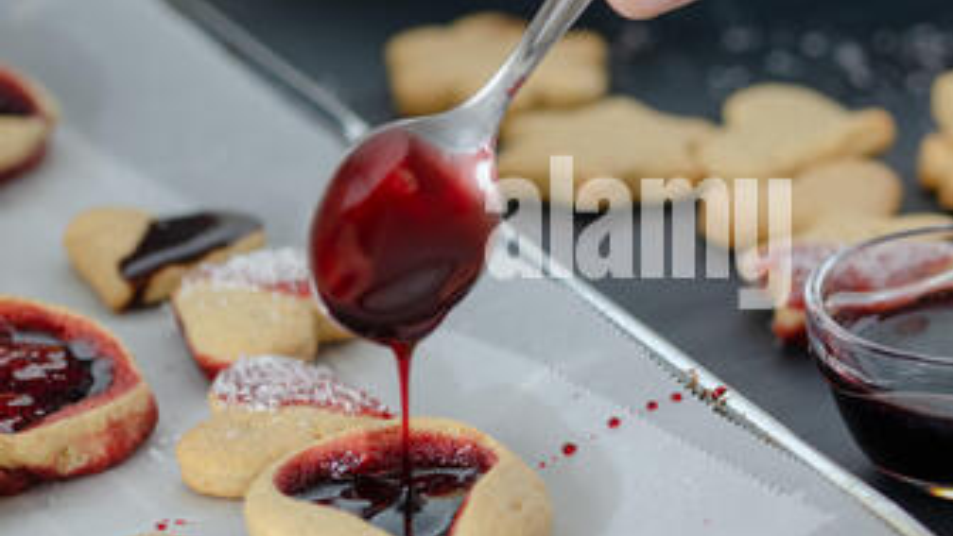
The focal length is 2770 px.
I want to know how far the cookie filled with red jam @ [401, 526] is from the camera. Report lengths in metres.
Roughly 0.544 metres.
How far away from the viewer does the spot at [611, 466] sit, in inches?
Roughly 22.7 inches.
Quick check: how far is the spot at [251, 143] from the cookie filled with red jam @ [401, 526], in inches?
Roughly 8.3 inches.
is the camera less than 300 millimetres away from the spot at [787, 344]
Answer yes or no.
No.
